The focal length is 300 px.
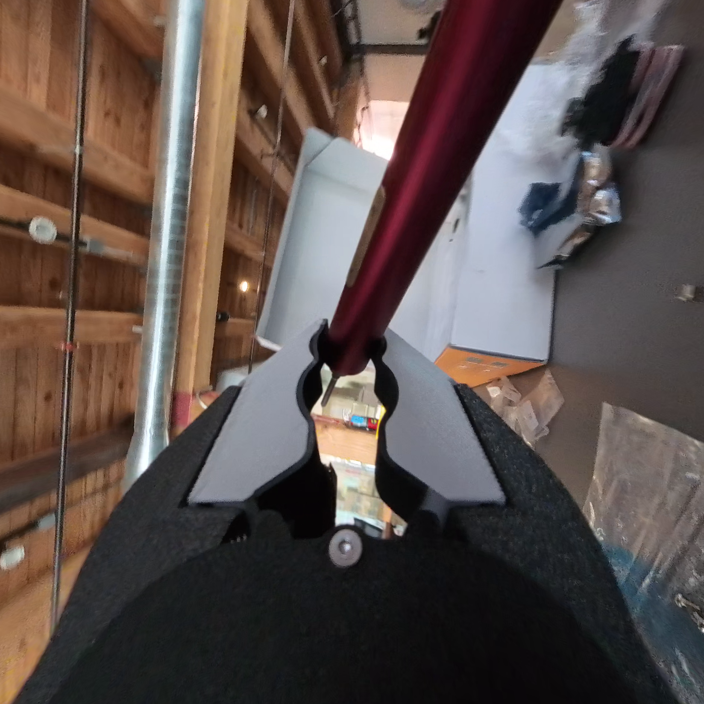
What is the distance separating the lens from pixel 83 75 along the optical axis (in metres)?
1.70

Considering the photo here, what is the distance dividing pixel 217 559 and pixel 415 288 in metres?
0.57

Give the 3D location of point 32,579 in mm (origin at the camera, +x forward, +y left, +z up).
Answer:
(2466, 2597, -1849)

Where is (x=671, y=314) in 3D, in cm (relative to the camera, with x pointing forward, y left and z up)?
(15.5, -16.4, 1.9)

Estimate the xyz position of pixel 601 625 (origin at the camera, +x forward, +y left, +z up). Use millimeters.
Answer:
(47, -38, -42)

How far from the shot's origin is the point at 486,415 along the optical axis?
0.08 meters

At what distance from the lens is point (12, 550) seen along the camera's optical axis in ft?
6.86

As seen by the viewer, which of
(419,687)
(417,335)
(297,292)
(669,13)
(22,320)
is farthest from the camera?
(22,320)

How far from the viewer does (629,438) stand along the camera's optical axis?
16.8 centimetres

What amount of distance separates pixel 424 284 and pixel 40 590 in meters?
3.73

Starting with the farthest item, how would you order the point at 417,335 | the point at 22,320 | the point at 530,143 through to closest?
the point at 22,320 → the point at 417,335 → the point at 530,143

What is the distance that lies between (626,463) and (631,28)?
0.30m

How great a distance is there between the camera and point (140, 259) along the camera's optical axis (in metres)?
2.56

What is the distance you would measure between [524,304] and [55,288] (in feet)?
10.26

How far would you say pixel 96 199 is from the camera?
2.44 metres

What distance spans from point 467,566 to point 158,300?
2.95 meters

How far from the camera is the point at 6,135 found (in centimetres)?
173.7

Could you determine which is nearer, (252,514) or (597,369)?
(252,514)

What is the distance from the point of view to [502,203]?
0.988 ft

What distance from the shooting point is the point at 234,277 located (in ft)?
15.00

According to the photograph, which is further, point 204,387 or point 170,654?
point 204,387

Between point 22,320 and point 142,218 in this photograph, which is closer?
point 22,320
